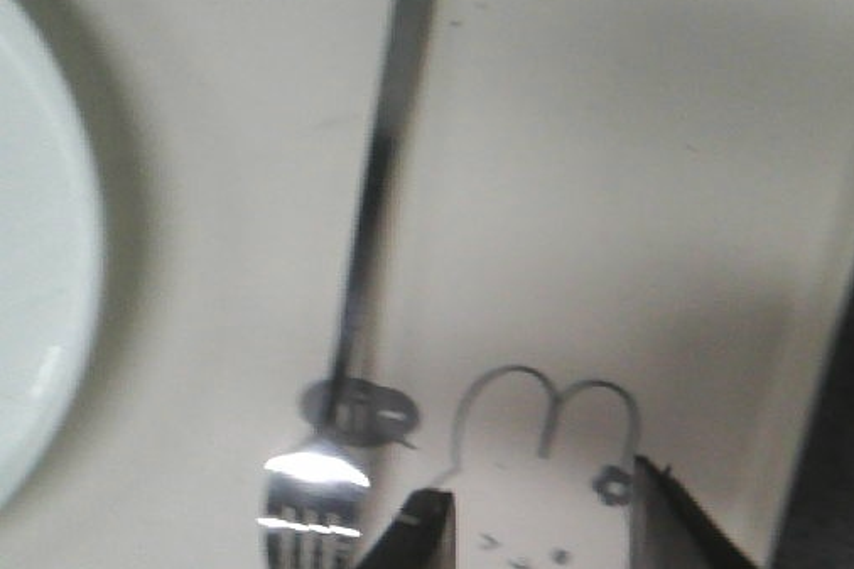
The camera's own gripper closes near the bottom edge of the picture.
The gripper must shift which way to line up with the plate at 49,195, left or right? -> left
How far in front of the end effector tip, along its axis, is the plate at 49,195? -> around 103 millimeters
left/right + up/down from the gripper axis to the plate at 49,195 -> left 122 millimeters / up 28 millimeters
